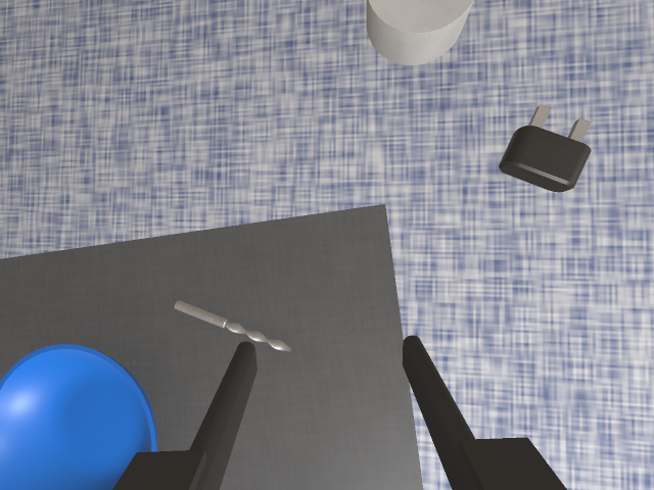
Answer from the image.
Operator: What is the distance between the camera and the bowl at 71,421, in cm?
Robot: 21.7
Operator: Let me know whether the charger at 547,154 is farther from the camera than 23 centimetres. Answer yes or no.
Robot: No.
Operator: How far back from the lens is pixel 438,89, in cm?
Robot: 19.5
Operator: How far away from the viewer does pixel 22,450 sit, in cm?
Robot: 20.8
